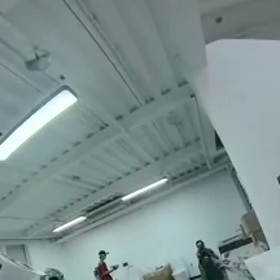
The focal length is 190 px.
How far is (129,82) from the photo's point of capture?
7.575ft

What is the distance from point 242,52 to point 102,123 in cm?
254.3

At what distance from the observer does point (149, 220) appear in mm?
4401

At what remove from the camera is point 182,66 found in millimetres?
2277

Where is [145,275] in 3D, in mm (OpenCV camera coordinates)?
(85, 3133, 3836)

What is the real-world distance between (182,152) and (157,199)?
1.386m

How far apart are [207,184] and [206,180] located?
106mm

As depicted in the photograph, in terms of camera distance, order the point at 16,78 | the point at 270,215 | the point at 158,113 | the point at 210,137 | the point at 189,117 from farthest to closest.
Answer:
the point at 210,137, the point at 189,117, the point at 158,113, the point at 16,78, the point at 270,215

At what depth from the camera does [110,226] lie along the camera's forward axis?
4525 millimetres

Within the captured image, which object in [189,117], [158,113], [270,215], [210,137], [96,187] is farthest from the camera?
[96,187]

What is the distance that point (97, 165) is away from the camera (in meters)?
3.487

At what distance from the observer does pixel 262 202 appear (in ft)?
4.541

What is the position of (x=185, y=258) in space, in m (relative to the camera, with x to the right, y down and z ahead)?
(1.057, 2.689, 3.845)

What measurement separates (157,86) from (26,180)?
8.429 ft

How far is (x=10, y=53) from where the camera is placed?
157.9cm

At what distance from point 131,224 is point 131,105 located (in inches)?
120.40

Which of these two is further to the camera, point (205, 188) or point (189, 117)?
point (205, 188)

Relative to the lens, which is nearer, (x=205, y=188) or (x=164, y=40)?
(x=164, y=40)

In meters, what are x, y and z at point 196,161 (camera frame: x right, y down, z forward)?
(1.284, 0.451, 4.387)

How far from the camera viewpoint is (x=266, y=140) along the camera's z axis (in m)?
2.266

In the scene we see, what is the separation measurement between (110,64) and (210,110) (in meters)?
1.096

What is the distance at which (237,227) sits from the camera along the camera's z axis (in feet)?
12.464
